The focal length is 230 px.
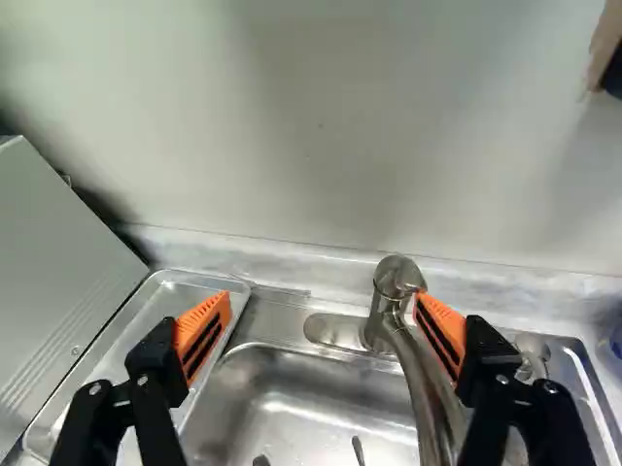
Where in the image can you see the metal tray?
[160,312]

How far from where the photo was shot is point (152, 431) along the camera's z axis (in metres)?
0.084

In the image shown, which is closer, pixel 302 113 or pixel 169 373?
pixel 169 373

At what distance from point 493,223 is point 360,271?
203mm

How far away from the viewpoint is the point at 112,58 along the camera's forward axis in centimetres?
25.5

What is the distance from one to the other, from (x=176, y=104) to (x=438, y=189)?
0.342 meters

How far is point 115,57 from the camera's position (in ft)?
0.832

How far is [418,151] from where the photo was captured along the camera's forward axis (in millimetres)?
264

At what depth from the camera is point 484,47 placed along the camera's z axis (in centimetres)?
18.9

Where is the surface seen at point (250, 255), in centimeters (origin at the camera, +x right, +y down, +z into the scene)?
(-13.2, 2.7, 44.0)

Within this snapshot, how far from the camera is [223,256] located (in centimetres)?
46.0

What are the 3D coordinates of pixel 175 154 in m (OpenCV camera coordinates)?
(-0.211, -0.128, 0.338)

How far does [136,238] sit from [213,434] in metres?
0.402

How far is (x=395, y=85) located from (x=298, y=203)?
7.58 inches

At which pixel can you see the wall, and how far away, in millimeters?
(369, 125), 254 millimeters

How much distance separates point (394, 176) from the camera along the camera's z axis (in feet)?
0.957

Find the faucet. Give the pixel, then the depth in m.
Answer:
(396, 282), 0.247 m

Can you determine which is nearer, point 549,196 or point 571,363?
point 549,196

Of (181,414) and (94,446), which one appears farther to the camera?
(181,414)

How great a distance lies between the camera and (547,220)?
0.290 meters
